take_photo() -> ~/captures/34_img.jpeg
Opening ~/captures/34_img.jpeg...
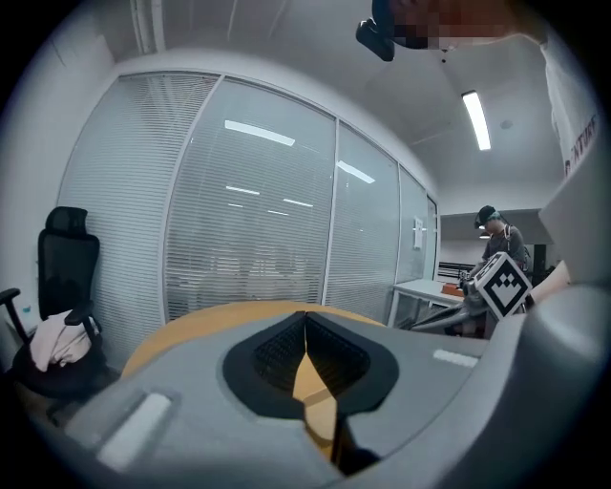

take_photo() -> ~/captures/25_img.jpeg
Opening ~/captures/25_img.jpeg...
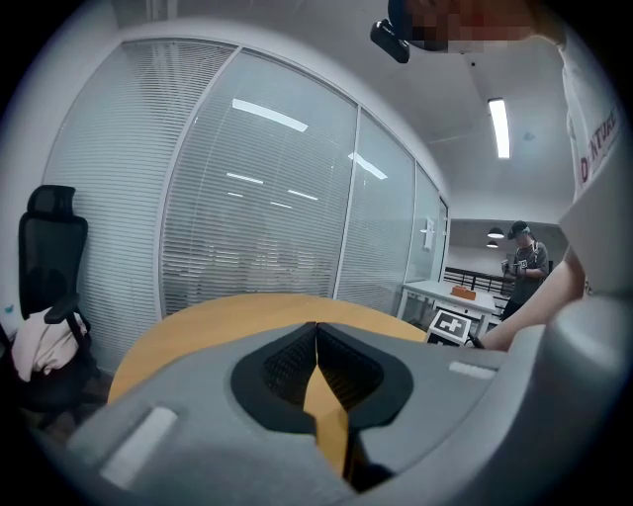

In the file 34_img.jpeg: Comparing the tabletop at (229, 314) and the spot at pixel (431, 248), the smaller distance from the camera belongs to the tabletop at (229, 314).
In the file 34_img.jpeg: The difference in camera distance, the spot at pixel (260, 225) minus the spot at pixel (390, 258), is -0.685 m.
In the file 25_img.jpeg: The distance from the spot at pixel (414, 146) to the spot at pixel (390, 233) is 1.506 m.
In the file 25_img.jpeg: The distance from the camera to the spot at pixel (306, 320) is 0.568 m.
